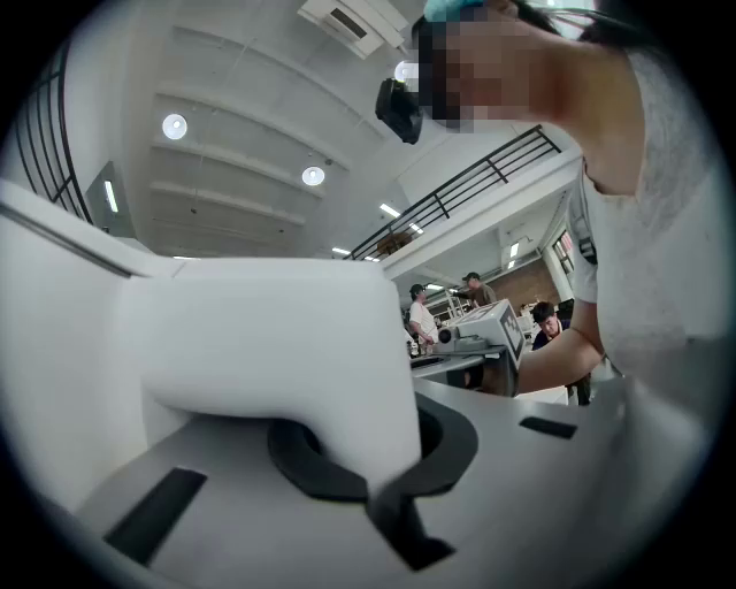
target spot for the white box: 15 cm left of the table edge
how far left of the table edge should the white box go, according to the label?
15 cm
Are the camera and point column 483, row 230 separated by more than 3 ft? Write 1 for yes and 0 for no.
1
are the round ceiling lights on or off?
switched on
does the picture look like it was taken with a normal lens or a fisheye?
it looks like a fisheye shot, with curved distortion and dark rounded corners.
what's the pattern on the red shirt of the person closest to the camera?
the closest person's shirt isn't red, it's a light grey or white one.
